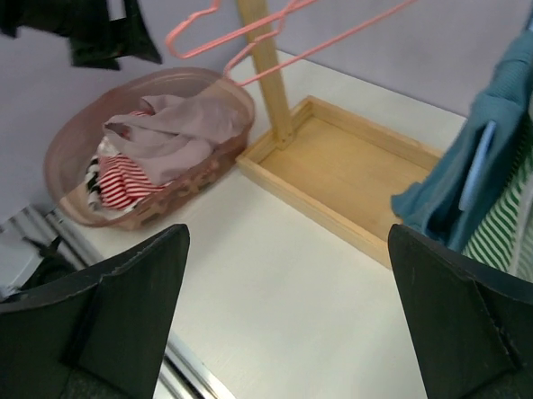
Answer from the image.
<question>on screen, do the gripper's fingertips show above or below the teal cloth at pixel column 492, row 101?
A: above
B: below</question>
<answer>B</answer>
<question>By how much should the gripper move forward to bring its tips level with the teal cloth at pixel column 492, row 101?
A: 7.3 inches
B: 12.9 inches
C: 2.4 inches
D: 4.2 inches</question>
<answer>D</answer>
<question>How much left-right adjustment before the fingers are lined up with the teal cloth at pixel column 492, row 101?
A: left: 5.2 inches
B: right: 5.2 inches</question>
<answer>B</answer>
